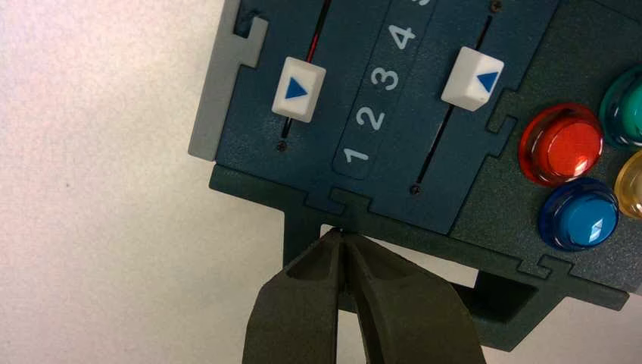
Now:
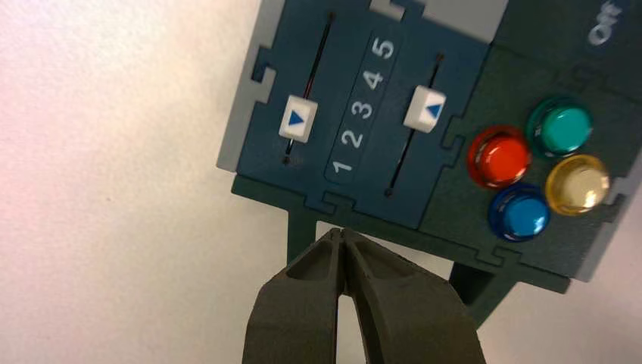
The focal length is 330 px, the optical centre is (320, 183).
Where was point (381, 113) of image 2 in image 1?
[411, 83]
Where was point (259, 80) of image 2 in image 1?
[244, 35]
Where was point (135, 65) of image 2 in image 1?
[89, 17]
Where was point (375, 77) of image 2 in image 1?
[404, 33]
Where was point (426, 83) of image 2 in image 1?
[474, 42]
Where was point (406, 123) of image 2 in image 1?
[446, 97]
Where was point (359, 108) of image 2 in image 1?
[382, 76]
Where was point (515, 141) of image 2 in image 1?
[583, 124]
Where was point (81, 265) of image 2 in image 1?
[40, 261]
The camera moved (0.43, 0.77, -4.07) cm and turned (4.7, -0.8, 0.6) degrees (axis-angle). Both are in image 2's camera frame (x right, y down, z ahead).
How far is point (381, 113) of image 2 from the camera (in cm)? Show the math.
Match in image 1: (411, 83)
Lens distortion: small
With the camera's turn undone = (411, 83) rotated by (-4.7, 0.8, -0.6) degrees = (413, 111)
Disparity in x = 413 - 381 = 32 px
Pixels from centre = 413 - 320 = 93 px
Depth = (focal length · move right - pixels from centre · move ahead) / disparity = (330 · 0.43 - 93 · (-4.07)) / 32 = (141.9 - (-378.51)) / 32 = 520.41 / 32 = 16.3 cm
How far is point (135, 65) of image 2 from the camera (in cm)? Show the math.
Match in image 1: (89, 17)
Lens distortion: small
With the camera's turn undone = (89, 17) rotated by (-4.7, 0.8, -0.6) degrees = (102, 53)
Disparity in x = 102 - 135 = -33 px
Pixels from centre = 102 - 320 = -218 px
Depth = (focal length · move right - pixels from centre · move ahead) / disparity = (330 · 0.43 - (-218) · (-4.07)) / (-33) = (141.9 - 887.26) / (-33) = -745.36 / (-33) = 22.6 cm
